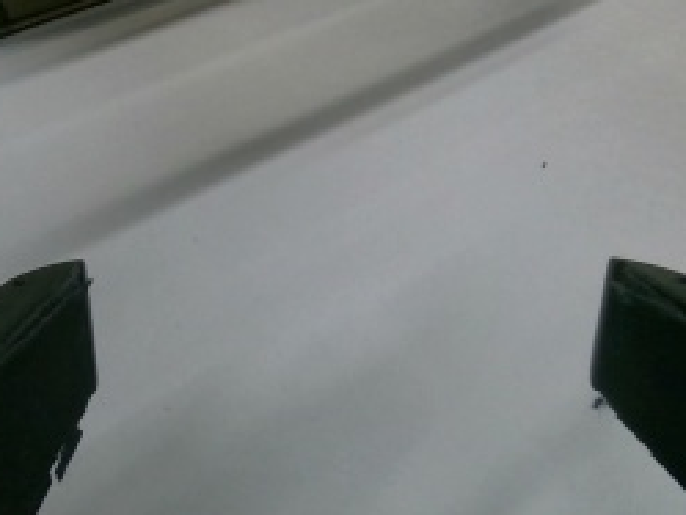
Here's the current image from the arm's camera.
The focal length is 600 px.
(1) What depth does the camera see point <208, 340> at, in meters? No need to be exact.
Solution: That's 0.14 meters.
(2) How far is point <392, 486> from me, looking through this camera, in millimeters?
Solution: Approximately 123 millimeters.
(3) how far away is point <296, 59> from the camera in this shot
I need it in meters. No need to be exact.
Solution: Roughly 0.20 meters from the viewpoint.
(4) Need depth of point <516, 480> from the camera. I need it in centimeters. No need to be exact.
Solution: About 13 centimeters.
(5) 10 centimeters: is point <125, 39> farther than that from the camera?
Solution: yes
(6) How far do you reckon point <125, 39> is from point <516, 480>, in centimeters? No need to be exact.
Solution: I get 17 centimeters.
